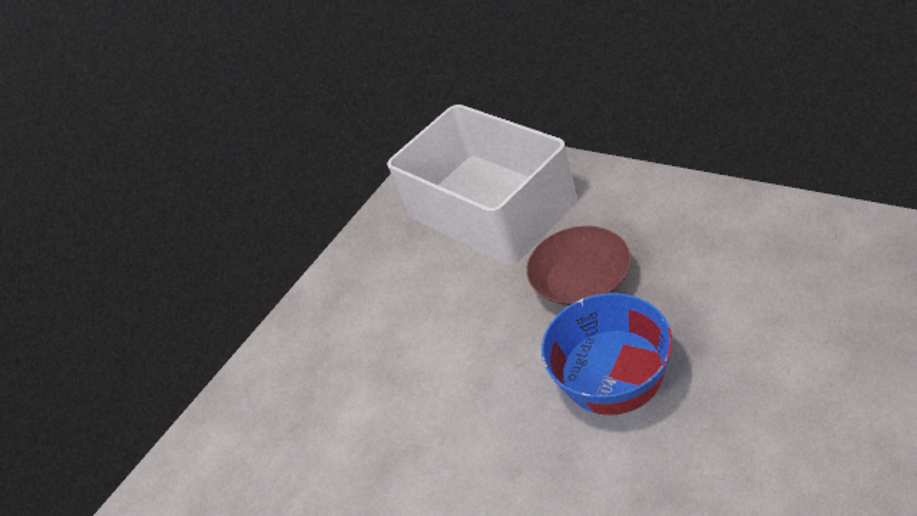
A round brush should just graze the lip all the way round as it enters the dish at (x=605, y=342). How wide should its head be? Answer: 0.092 m
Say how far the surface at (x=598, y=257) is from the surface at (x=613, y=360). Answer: 0.110 m
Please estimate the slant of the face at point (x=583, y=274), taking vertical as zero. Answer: 90 deg
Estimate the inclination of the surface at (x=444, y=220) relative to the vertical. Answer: 0 deg
